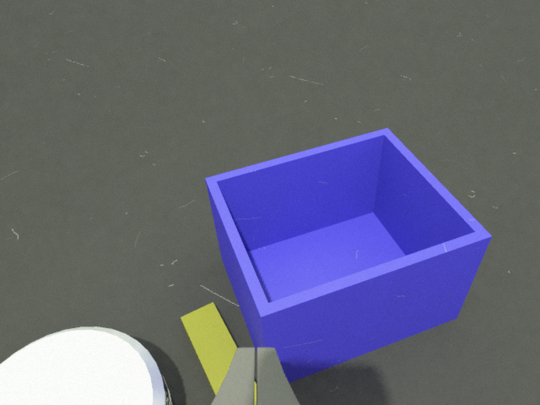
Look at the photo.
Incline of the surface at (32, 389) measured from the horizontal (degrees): 0
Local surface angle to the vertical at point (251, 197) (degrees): 0
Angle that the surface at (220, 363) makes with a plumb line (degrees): 90
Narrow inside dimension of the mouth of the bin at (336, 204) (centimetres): 7.6
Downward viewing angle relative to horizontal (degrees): 45
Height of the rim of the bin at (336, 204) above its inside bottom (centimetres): 6.0
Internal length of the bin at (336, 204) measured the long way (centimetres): 9.4
